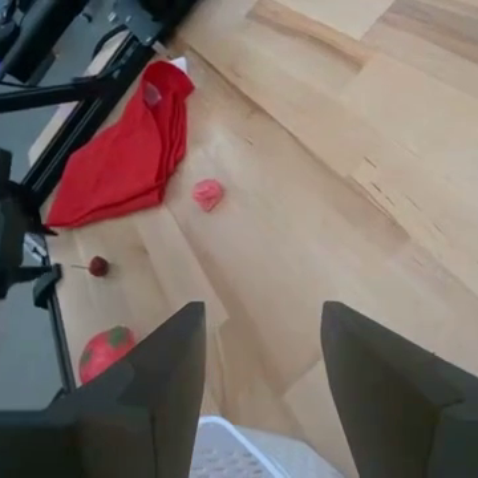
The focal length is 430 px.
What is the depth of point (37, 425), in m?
0.035
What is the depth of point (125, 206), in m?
0.492
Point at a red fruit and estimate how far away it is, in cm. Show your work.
Position in the image: (109, 345)
Opposite edges: (79, 368), (131, 330)
Span in pixels = √((131 - 79)² + (368 - 330)²) = 64 px
Actual span ≈ 5.4 cm
Depth = focal length × actual span / span in pixels = 430 × 5.4 / 64 = 36.3 cm
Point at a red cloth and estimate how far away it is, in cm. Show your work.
Position in the image: (118, 170)
Opposite edges: (74, 226), (193, 89)
Span in pixels = √((193 - 74)² + (226 - 89)²) = 181 px
Actual span ≈ 22.7 cm
Depth = focal length × actual span / span in pixels = 430 × 22.7 / 181 = 53.9 cm
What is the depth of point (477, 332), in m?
0.232
